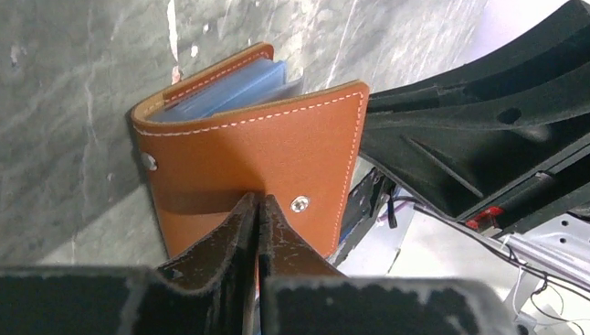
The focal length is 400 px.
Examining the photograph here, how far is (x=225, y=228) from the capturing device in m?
0.106

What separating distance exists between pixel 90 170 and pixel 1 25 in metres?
0.050

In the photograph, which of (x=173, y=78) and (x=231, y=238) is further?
(x=173, y=78)

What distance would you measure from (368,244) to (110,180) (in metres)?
0.508

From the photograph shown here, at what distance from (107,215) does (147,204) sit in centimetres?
1.8

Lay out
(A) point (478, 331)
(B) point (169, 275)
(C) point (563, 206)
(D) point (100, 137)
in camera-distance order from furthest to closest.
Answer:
(C) point (563, 206), (D) point (100, 137), (B) point (169, 275), (A) point (478, 331)

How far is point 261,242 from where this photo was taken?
98 millimetres

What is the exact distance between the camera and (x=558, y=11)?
7.03 inches

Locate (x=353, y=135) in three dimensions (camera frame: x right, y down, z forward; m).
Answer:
(0.022, -0.012, 0.151)

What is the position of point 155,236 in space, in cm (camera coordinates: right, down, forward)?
(-5.9, 2.9, 16.5)

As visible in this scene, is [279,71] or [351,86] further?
[279,71]

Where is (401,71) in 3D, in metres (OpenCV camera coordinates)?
(0.098, -0.088, 0.366)

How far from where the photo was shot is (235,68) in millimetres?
154

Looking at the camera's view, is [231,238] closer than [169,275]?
No

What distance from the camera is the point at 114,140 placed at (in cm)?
12.4

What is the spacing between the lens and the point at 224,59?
0.151 metres

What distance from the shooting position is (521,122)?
16.5cm

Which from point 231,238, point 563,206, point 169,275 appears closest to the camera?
point 169,275

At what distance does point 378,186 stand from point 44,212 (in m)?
0.380

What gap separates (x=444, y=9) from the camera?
0.400 metres

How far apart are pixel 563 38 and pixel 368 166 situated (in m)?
0.246

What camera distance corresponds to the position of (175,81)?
136 mm

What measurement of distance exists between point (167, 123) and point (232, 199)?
0.132ft
